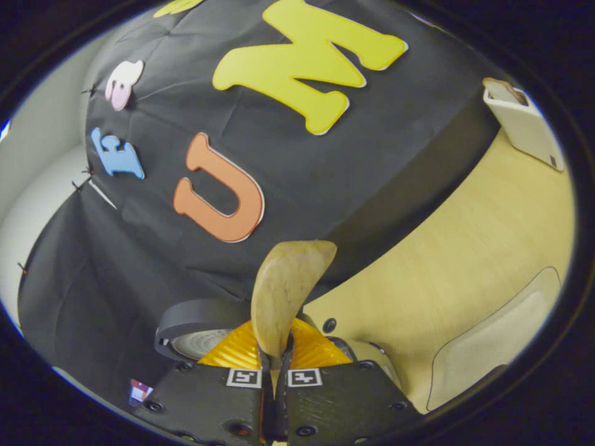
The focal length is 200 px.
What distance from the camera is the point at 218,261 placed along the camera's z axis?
2.492 feet

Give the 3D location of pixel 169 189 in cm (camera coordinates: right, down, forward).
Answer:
(-43.3, -14.5, 59.6)

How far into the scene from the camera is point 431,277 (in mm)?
375

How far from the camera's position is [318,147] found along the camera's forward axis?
42.6 centimetres

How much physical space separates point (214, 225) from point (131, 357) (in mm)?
874

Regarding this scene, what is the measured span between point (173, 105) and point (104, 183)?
66.3 cm

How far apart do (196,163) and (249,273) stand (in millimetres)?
516

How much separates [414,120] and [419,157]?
9.6 cm

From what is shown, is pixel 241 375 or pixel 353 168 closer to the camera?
pixel 241 375

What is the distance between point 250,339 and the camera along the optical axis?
0.309 ft

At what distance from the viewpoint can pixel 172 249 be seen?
78.3cm

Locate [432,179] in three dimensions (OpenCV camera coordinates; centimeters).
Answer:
(33.8, -12.9, 41.8)

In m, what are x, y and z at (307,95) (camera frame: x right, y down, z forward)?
(0.030, -0.301, 0.344)

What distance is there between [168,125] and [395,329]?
2.754 feet

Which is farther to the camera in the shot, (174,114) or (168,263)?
(168,263)

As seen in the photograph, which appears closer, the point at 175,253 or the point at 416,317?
the point at 416,317

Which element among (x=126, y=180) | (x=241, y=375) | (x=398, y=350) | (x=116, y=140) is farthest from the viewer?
(x=126, y=180)

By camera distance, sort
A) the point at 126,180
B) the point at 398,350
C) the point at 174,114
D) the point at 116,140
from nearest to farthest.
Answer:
the point at 398,350 → the point at 174,114 → the point at 116,140 → the point at 126,180

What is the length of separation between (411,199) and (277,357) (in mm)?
510

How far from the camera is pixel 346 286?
0.621 m

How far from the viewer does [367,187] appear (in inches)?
18.10

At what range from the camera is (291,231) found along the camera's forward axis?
1.956 ft

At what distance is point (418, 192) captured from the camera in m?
0.449
